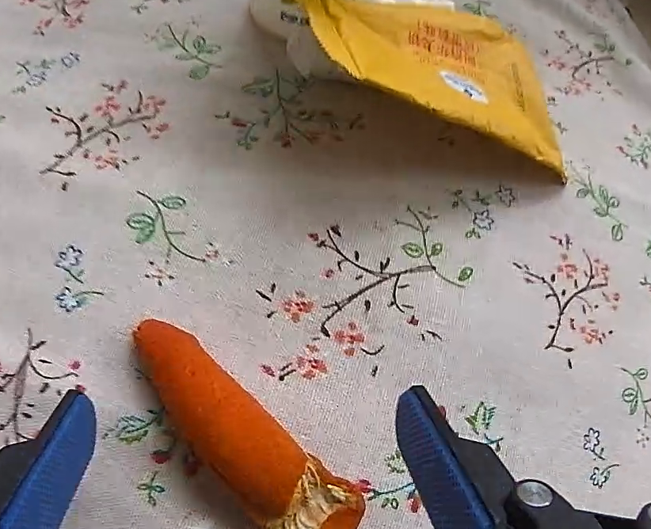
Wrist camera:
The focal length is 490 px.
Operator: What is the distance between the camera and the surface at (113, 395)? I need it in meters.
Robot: 0.134
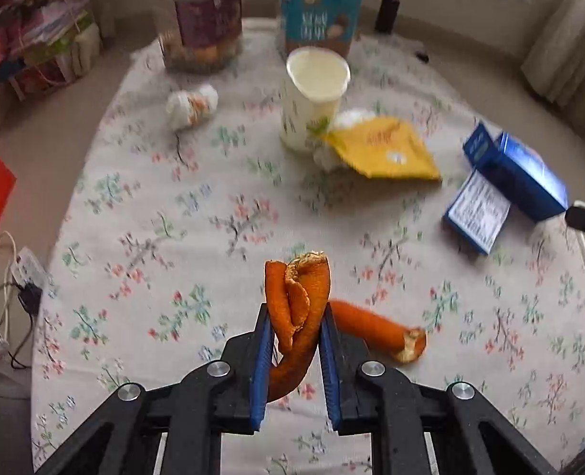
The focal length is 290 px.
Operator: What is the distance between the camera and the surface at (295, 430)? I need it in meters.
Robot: 0.167
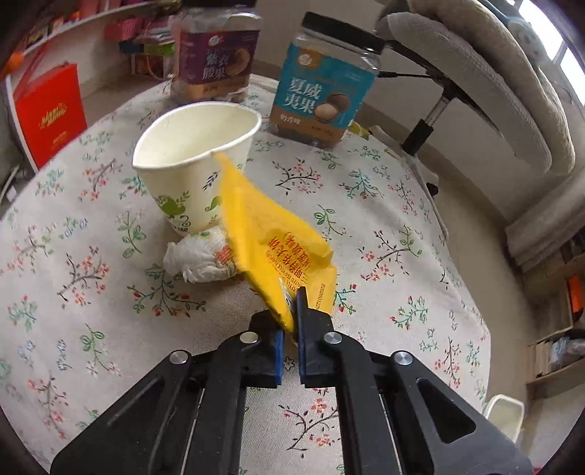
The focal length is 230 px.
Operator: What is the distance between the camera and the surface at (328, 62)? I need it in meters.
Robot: 0.166
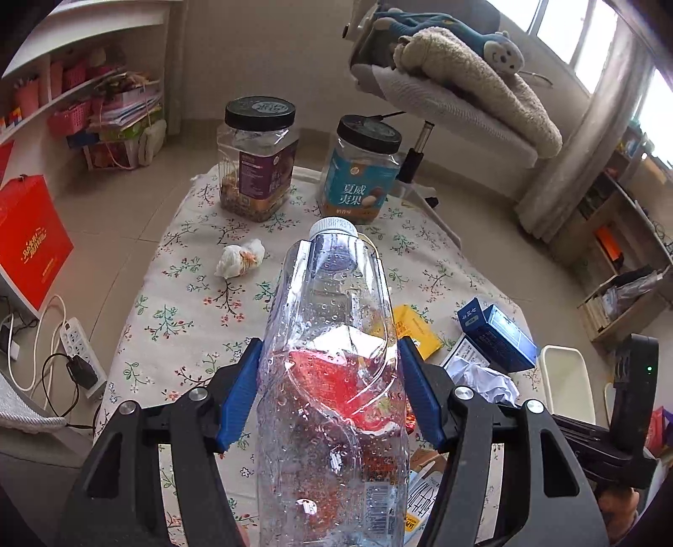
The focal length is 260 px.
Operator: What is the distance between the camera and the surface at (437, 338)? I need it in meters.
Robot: 0.320
